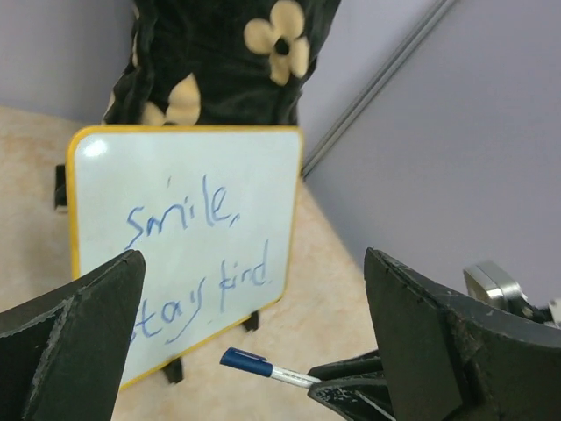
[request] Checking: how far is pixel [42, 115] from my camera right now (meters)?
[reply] 0.629 meters
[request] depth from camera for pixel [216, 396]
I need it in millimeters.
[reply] 480 millimeters
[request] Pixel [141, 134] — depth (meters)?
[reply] 0.344 meters
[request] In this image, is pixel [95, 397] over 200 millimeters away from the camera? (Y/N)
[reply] N
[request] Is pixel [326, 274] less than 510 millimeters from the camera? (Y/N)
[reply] N
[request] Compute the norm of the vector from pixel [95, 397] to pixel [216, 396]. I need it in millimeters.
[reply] 424 millimeters
